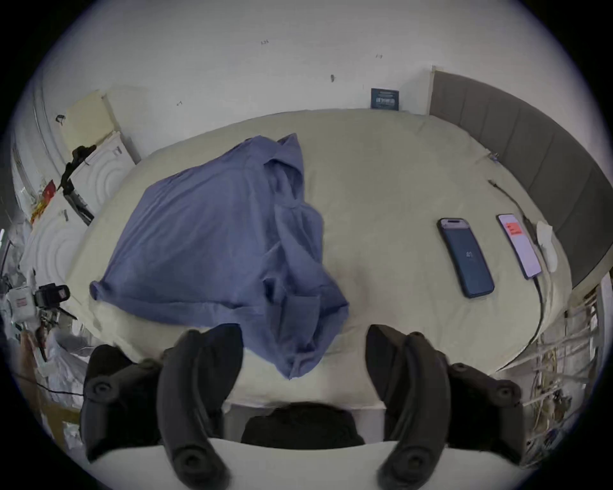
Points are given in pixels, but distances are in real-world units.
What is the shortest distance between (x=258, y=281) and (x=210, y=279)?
0.091m

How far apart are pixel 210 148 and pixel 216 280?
62.9cm

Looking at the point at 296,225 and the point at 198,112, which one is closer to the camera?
the point at 296,225

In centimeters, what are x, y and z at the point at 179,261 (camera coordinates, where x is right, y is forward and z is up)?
(-23.0, 27.6, -2.9)

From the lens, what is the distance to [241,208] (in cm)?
32.3

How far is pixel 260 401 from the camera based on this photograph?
6.10 inches

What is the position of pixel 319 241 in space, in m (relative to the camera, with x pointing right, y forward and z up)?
(0.019, 0.265, 0.005)

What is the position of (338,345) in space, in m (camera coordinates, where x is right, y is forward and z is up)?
(0.037, 0.187, -0.115)

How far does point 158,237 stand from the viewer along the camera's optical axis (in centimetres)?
32.2

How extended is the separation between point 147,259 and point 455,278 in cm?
56.6

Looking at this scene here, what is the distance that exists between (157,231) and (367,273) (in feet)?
1.471

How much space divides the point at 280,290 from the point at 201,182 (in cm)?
38.2

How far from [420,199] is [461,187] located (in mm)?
149

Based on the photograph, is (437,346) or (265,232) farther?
(265,232)

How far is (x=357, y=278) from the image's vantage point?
0.232 metres

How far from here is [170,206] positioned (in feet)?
1.234

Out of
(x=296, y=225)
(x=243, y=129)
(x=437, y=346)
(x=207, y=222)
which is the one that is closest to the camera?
(x=437, y=346)

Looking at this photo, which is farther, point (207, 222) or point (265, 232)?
point (207, 222)

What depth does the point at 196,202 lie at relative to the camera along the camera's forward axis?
0.363 meters

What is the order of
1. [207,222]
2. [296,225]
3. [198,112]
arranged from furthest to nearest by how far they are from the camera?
1. [198,112]
2. [207,222]
3. [296,225]

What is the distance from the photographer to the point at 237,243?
278mm

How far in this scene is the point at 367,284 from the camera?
0.741 feet

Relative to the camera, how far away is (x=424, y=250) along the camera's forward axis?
0.242m
